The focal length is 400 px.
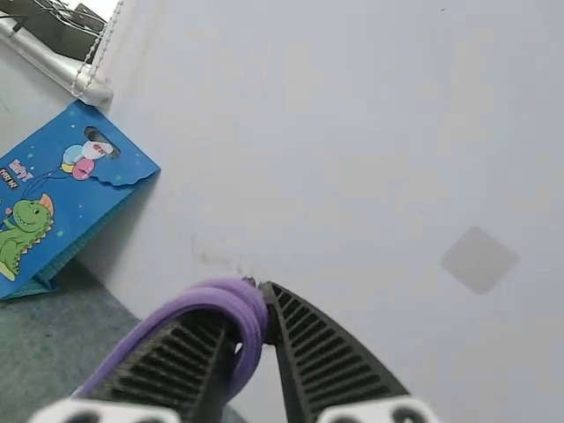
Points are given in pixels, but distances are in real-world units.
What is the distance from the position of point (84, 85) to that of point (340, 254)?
0.472 m

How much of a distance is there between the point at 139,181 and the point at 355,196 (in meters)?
0.325

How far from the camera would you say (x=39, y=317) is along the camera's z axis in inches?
21.07

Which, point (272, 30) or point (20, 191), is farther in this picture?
point (20, 191)

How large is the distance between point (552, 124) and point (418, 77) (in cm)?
14.4

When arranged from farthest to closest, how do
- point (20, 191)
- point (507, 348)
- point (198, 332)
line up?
point (20, 191) > point (507, 348) > point (198, 332)

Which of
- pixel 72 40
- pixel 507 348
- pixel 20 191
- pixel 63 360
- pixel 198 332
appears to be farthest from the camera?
pixel 72 40

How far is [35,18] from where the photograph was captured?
0.705m

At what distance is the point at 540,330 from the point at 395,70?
0.323 metres

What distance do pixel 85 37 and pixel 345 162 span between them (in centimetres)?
53.4

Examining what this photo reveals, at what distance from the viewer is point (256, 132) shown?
1.754ft

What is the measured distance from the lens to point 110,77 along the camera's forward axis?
0.635m

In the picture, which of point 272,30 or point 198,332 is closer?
point 198,332

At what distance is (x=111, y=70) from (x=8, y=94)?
0.277m

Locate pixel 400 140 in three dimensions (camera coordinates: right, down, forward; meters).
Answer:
(0.127, -0.083, 0.460)

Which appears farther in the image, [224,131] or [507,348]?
[224,131]

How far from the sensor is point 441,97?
44.0 cm

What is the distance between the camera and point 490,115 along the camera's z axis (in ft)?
1.387

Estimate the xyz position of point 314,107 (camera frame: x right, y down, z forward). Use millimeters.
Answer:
(30, -132, 499)

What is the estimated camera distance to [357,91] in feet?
1.562

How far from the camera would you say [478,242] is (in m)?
0.435

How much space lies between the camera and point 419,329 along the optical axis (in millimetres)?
465

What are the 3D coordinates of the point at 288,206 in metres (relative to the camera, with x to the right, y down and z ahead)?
(-0.003, -0.007, 0.521)
